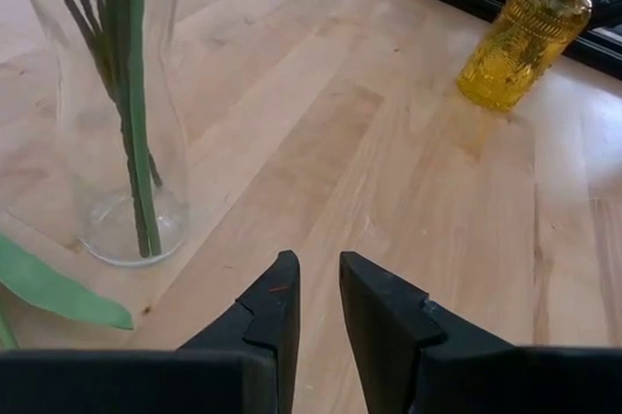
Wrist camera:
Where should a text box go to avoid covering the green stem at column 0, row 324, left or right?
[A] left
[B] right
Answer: B
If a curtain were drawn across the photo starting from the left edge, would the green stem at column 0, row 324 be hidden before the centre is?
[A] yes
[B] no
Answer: A
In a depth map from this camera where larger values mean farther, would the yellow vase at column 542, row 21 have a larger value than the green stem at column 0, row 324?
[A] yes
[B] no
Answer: A
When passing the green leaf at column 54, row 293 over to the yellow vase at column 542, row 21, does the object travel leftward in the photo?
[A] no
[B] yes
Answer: A
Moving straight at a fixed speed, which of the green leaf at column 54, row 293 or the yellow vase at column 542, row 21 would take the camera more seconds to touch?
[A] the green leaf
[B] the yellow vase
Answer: B
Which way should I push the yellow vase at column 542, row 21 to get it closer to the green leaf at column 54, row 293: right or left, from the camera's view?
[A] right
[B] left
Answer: B
